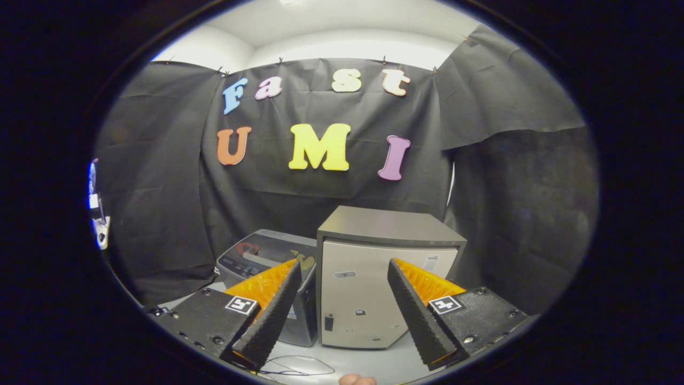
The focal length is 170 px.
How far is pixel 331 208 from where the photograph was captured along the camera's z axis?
1.010m

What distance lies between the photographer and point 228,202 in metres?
1.025

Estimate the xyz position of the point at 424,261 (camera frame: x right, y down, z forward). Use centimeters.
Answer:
(18.4, 18.5, 35.2)

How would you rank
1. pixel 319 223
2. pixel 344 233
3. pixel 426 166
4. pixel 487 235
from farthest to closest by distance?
pixel 319 223, pixel 426 166, pixel 487 235, pixel 344 233

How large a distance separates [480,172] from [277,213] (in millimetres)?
1170

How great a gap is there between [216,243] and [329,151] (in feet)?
4.071

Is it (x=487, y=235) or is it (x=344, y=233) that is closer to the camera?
(x=344, y=233)

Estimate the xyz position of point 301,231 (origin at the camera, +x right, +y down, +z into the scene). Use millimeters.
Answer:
(-287, 272, 1044)

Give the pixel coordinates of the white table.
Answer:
[382,361]

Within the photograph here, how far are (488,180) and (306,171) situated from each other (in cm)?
96.0

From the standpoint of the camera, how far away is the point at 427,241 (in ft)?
1.153

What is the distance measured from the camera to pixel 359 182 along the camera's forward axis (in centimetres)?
97.6

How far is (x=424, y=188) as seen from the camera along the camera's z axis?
35.85 inches

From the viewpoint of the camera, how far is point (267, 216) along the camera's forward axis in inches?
41.18

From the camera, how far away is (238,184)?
3.372 feet

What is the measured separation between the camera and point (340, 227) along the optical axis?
406 millimetres

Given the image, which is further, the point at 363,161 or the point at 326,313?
the point at 363,161

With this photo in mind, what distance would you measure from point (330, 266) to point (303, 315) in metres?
0.292

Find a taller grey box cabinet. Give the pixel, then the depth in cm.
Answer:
[387, 227], 44.1 cm

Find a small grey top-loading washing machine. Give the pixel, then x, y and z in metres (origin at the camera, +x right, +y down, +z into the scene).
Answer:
(265, 254), at (-0.329, 0.279, 0.604)
